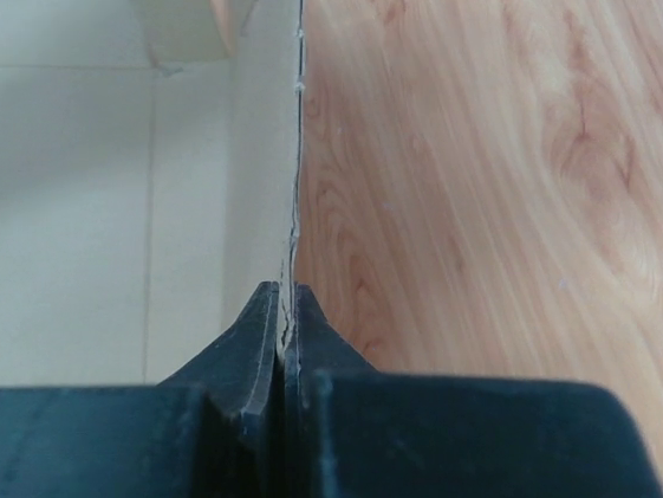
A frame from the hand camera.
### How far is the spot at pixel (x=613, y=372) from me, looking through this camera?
It's 34.8 centimeters away.

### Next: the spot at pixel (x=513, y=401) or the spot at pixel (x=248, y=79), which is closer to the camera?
Going with the spot at pixel (x=513, y=401).

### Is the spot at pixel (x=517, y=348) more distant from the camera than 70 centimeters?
No

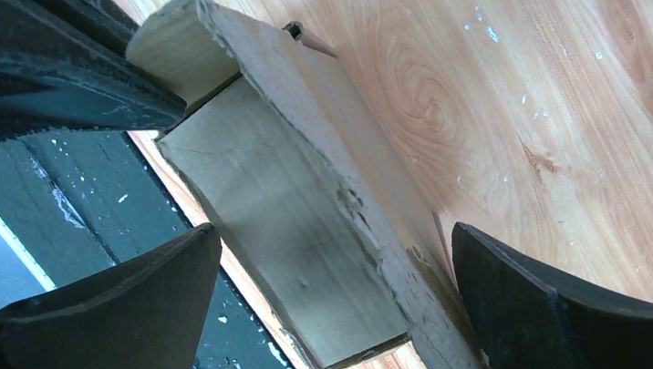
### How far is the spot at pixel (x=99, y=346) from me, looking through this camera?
It's 7.6 centimeters away.

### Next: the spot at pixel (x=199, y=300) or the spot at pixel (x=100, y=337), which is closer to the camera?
Going with the spot at pixel (x=100, y=337).

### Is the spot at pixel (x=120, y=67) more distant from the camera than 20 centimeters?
No

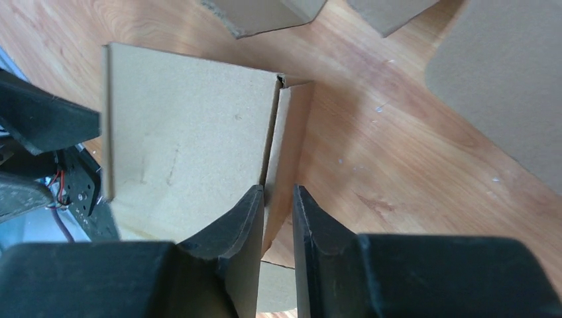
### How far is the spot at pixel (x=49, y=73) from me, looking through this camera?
It's 36.6 centimeters away.

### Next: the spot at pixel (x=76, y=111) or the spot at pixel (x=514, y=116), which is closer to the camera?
Going with the spot at pixel (x=514, y=116).

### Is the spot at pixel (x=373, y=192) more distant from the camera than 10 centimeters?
Yes

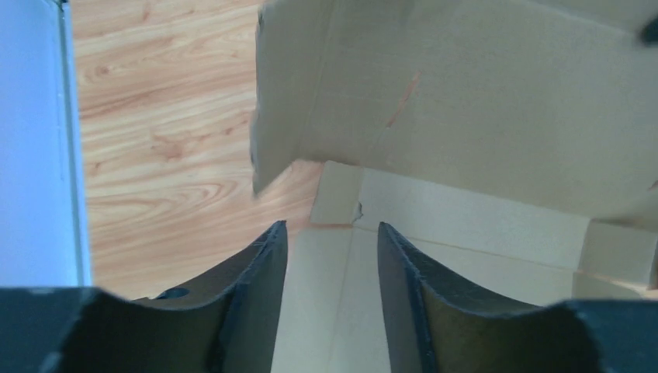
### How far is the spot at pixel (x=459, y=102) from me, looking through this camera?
It's 24.4 centimeters away.

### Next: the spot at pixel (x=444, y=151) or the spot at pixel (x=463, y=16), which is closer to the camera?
Going with the spot at pixel (x=463, y=16).

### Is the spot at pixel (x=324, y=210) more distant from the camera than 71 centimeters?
No

